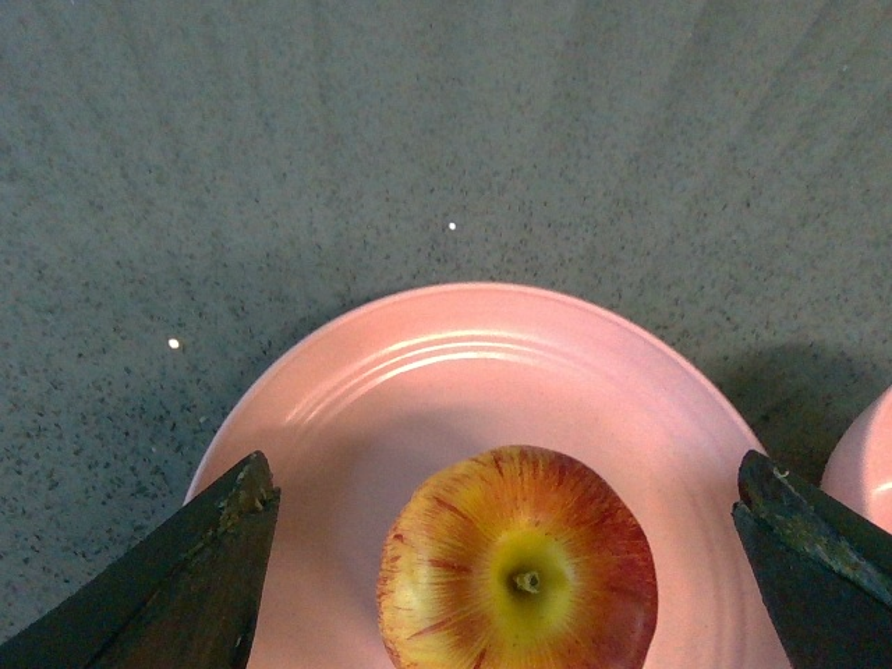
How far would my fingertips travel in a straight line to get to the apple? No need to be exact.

4 centimeters

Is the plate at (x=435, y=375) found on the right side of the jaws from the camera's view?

no

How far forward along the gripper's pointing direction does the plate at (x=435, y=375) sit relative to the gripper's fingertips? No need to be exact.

11 centimeters

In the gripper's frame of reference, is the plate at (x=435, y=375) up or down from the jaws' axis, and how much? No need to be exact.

down 5 centimeters

